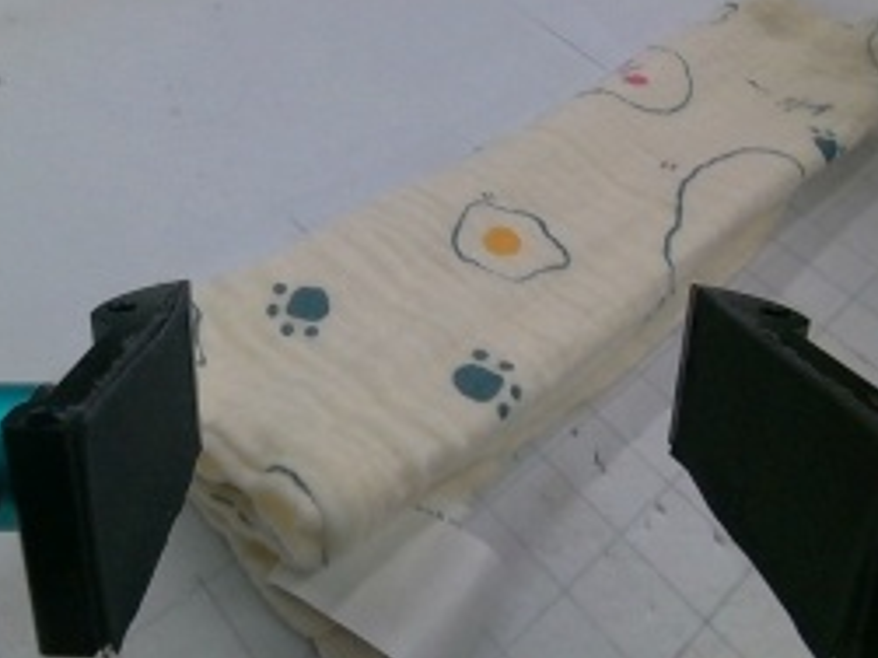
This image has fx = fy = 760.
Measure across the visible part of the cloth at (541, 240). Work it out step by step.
Physical size: about 7.1 cm
Opposite edges: (485, 148), (621, 369)
Size in pixels = sqrt((621 - 485)^2 + (369 - 148)^2) = 259 px
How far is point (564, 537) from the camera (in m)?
0.168
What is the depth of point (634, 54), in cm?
29.5
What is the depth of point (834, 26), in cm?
27.9
